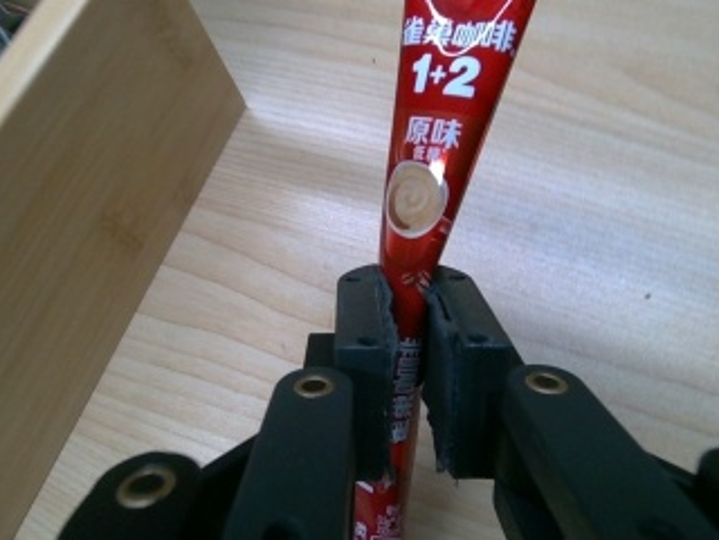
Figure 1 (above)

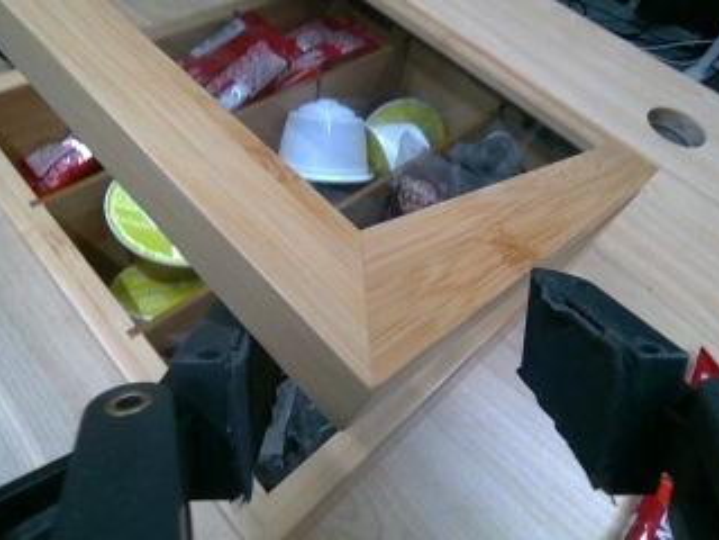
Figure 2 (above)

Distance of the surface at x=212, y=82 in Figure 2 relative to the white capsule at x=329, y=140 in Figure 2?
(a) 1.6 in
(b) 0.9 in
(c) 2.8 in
c
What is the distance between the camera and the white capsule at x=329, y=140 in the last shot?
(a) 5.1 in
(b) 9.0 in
b
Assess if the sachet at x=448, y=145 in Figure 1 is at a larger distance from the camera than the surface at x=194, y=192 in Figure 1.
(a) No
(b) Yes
a
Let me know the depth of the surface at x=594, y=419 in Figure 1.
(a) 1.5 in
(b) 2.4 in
b
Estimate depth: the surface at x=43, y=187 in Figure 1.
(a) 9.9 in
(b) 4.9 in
b
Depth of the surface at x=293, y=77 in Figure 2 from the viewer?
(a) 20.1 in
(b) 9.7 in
b
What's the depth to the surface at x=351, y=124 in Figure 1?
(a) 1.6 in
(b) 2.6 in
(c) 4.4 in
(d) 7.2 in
d
